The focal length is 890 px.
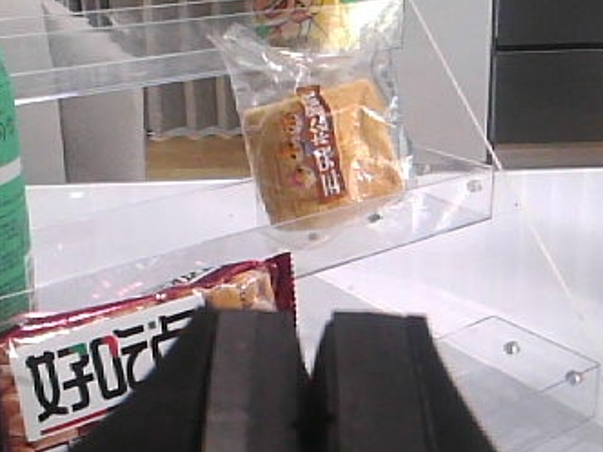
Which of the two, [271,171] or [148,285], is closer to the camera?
[148,285]

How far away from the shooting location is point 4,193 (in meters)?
0.360

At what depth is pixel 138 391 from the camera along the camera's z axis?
0.310 ft

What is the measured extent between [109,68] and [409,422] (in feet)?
1.251

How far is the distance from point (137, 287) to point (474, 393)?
0.785 ft

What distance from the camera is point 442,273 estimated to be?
2.284 ft

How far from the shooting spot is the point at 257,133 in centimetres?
47.2

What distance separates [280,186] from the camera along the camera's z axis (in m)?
0.469

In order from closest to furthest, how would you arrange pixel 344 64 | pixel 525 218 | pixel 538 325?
pixel 344 64 < pixel 538 325 < pixel 525 218

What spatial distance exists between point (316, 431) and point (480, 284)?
0.594 metres

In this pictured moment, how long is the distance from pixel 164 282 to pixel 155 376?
0.295 meters

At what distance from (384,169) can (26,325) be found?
0.225 meters

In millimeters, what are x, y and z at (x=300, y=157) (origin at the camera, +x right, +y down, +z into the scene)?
(0, -36, 462)

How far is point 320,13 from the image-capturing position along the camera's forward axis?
0.510 m

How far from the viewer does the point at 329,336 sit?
4.24 inches

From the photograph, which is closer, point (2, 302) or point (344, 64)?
point (2, 302)

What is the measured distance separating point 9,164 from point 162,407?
0.291 meters

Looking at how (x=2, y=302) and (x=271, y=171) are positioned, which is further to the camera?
(x=271, y=171)

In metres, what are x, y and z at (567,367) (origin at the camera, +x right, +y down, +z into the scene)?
(0.163, 0.087, 0.553)

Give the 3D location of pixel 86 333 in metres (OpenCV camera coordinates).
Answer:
(-0.082, 0.040, 0.343)

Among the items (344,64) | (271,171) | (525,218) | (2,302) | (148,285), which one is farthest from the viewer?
(525,218)

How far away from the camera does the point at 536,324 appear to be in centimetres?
61.3

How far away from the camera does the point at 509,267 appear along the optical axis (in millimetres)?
703
